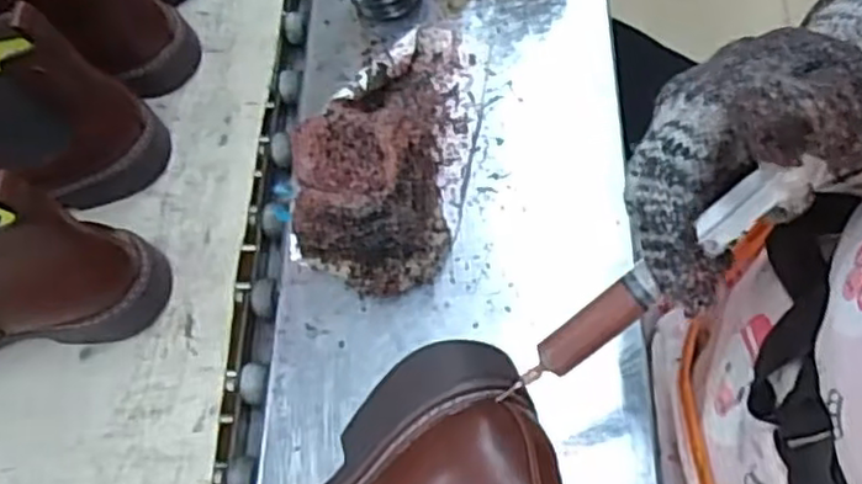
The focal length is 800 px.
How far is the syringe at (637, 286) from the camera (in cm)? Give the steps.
Endpoints: (522, 375), (824, 163)
Actual size ≈ 15.3 cm
Size in the image = √((824 − 522)² + (375 − 163)²) = 369 px
Distance = focal length × actual size ÷ size in the image = 800 × 15.3 ÷ 369 = 33.2 cm
